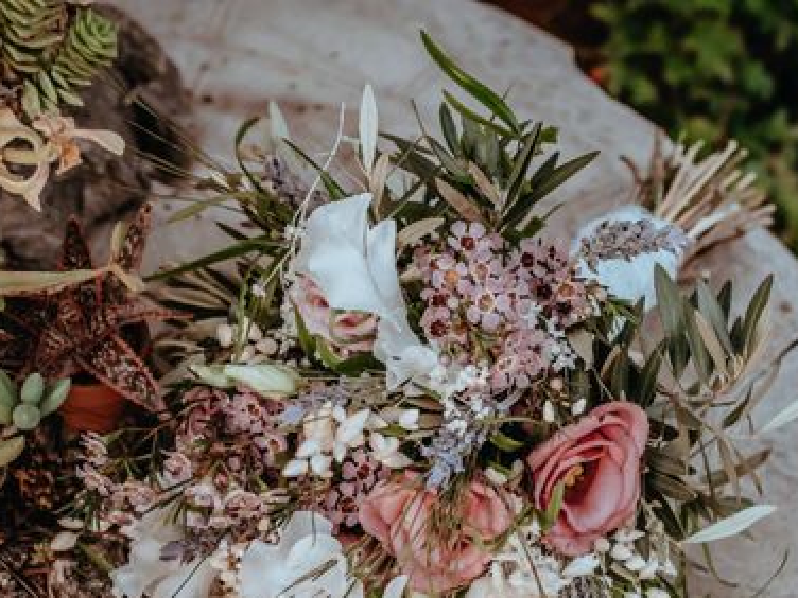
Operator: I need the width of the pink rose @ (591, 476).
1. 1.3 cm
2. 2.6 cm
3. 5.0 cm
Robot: 3
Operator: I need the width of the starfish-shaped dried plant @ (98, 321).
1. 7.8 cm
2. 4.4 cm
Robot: 1
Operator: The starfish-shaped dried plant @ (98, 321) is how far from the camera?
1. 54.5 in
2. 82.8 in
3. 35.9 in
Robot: 3
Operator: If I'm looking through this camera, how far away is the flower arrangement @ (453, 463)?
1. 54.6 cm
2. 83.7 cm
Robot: 2
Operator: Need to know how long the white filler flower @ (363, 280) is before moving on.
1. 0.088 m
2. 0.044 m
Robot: 1
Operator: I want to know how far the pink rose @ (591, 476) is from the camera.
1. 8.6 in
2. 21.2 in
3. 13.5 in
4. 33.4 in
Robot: 4
